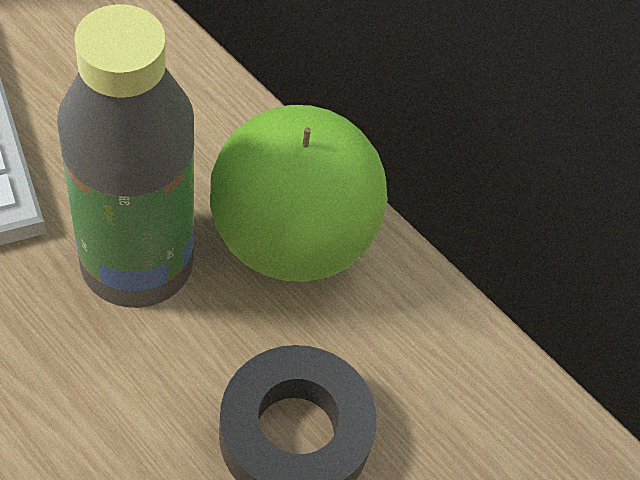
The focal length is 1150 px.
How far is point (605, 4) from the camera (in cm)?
85.9
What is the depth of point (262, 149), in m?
0.461
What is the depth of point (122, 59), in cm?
37.9
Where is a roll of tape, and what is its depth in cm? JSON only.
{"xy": [310, 384], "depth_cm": 46.5}
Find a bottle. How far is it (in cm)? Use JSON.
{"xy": [128, 160], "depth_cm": 40.5}
